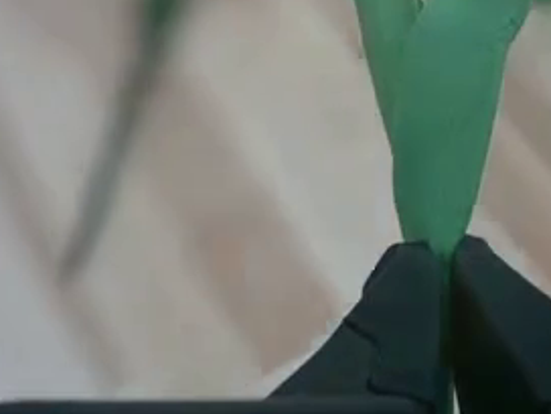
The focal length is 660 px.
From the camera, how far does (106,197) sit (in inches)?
12.30

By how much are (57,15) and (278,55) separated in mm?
119

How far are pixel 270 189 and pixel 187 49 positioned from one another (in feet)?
0.313

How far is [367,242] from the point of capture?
1.009 ft

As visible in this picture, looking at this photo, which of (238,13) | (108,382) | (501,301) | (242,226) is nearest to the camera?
(501,301)

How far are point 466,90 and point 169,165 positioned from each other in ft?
0.754

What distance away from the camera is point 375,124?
0.338 meters

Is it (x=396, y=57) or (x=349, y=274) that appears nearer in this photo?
(x=396, y=57)

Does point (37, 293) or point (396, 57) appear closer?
point (396, 57)

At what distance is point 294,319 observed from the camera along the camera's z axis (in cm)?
29.0

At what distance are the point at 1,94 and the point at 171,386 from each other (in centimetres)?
16.7

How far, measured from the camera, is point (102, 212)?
1.015 ft

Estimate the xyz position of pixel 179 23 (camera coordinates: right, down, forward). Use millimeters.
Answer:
(-51, -101, 363)

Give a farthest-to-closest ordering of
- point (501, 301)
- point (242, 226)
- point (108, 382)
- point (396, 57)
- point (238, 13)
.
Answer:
point (238, 13)
point (242, 226)
point (108, 382)
point (396, 57)
point (501, 301)

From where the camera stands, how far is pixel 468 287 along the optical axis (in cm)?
8.4

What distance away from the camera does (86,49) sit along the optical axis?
1.155 ft

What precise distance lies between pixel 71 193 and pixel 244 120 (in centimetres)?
8.7

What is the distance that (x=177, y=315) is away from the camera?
0.289 meters

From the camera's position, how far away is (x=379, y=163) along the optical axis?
1.075 feet

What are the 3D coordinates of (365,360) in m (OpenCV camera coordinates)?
(0.009, 0.015, 0.066)

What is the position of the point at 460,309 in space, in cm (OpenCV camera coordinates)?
(2.4, 1.3, 8.4)

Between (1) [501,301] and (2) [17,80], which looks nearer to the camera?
(1) [501,301]

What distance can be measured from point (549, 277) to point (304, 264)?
0.118 metres
